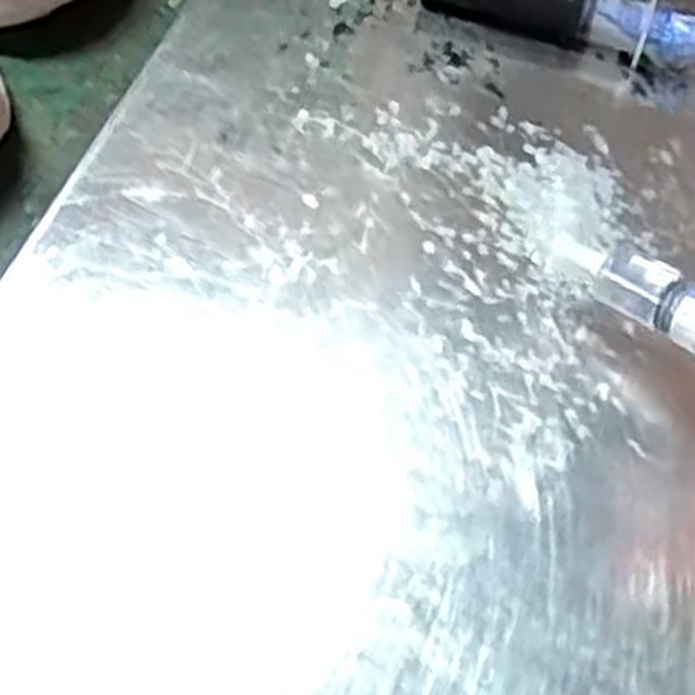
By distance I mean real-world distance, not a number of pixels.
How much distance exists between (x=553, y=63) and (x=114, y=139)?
15.3cm

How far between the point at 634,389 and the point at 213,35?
0.182 m

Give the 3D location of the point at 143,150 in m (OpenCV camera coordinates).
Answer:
(-0.065, -0.063, 0.355)

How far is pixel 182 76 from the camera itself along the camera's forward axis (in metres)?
0.368

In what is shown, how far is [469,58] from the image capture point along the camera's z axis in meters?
0.378

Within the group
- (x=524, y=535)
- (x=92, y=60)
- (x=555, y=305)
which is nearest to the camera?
(x=524, y=535)

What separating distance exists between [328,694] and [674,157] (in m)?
0.201

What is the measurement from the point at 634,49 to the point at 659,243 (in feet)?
0.245

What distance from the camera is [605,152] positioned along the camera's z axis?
14.20 inches

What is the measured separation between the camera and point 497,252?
34.0 centimetres

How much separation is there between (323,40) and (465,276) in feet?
0.340

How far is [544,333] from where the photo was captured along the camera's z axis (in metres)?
0.329

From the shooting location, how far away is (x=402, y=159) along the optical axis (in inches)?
14.01

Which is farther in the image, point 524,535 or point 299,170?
point 299,170

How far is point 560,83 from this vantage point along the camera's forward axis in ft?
1.226

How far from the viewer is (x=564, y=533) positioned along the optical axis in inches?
11.81

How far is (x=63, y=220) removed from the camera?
343 millimetres

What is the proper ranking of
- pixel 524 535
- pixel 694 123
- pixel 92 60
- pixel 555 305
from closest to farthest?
pixel 524 535 → pixel 555 305 → pixel 694 123 → pixel 92 60

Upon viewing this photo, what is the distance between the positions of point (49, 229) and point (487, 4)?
6.52 inches

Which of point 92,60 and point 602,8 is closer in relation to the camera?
point 602,8

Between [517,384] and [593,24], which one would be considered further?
[593,24]

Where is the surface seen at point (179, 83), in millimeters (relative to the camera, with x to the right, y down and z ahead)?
(-55, -87, 366)

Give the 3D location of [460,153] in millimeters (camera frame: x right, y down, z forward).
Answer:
(36, -62, 358)
